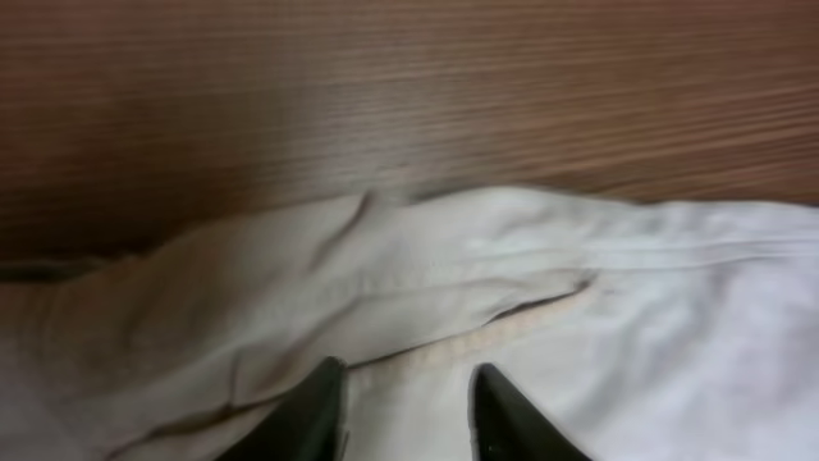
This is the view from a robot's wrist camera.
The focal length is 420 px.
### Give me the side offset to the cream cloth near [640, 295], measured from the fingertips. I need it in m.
right: 0.107 meters

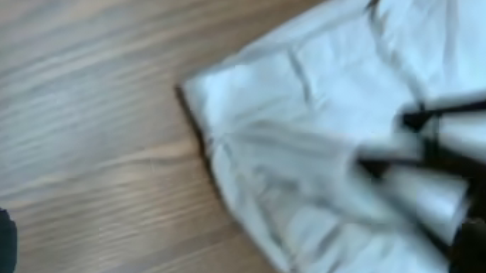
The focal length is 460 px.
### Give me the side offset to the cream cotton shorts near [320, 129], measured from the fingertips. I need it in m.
right: 0.075 meters

